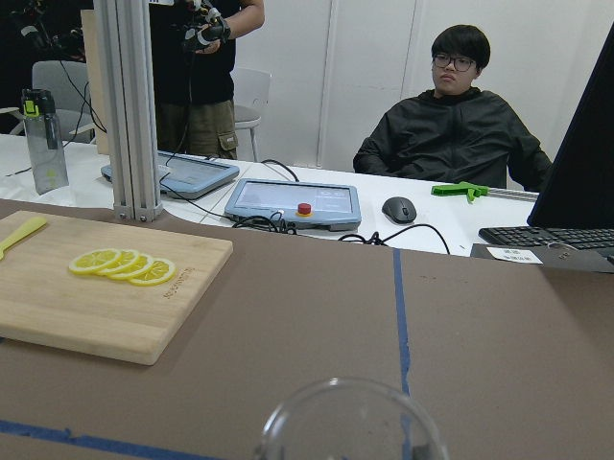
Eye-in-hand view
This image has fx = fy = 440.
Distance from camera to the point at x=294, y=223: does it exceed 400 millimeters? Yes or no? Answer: Yes.
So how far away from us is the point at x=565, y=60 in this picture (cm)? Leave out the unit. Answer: 228.4
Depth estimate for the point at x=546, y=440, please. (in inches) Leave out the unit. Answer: 14.6
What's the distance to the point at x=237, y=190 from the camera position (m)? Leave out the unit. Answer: 1.061
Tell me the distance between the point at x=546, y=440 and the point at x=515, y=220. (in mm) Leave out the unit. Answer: 808
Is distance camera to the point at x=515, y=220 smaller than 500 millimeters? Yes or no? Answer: No.
